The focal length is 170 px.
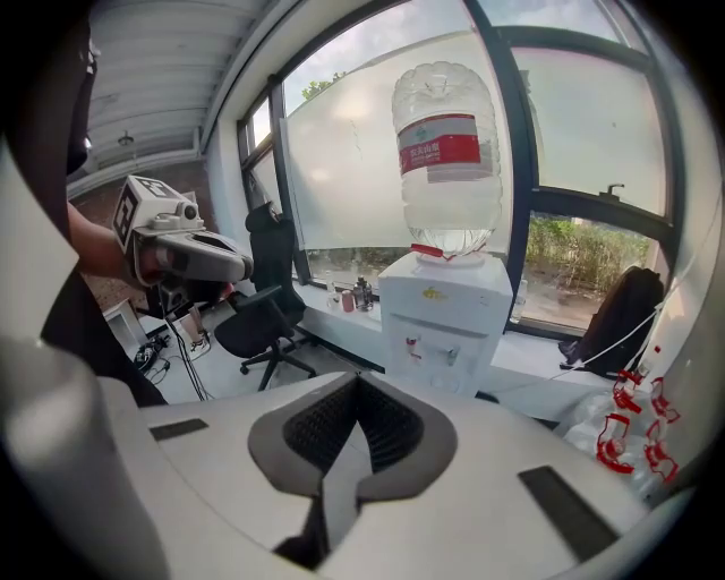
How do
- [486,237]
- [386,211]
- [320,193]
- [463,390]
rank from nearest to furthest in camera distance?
[486,237] < [463,390] < [386,211] < [320,193]

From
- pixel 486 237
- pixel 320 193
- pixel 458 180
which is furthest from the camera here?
pixel 320 193

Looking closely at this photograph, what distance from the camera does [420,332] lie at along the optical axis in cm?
45.6

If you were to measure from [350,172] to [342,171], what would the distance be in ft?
0.254

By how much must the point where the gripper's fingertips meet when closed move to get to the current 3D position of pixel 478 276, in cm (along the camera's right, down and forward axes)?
(25.9, -7.4, 22.1)

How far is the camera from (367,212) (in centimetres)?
111.3

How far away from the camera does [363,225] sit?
3.867 ft

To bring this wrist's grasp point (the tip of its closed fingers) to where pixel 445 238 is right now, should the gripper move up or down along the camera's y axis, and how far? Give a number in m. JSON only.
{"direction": "up", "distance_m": 0.162}

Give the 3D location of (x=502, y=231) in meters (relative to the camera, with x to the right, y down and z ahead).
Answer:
(0.643, -0.253, 0.632)

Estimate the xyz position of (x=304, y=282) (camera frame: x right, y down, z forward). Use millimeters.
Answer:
(-613, -44, 1755)

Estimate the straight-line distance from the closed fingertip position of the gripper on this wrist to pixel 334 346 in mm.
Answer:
1304

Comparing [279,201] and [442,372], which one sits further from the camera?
[279,201]

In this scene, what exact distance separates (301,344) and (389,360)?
3.380 ft

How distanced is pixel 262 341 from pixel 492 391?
1.209 m

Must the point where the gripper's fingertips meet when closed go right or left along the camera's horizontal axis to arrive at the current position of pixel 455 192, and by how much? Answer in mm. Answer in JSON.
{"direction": "right", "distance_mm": 194}

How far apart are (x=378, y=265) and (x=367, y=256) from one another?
0.113m

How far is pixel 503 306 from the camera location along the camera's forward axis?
0.275m

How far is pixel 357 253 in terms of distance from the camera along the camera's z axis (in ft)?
4.312

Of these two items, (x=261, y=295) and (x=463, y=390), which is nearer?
(x=463, y=390)

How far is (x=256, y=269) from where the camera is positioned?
1.191m

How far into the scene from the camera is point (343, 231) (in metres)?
1.297

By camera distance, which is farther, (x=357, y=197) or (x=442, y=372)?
(x=357, y=197)

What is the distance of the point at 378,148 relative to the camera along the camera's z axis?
0.885 meters

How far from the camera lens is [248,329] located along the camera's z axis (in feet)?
3.005

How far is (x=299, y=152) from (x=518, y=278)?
182.1 cm

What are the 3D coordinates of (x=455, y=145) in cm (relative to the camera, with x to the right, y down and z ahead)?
(17.7, -26.7, 24.3)

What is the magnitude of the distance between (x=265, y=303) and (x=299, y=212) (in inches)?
42.17
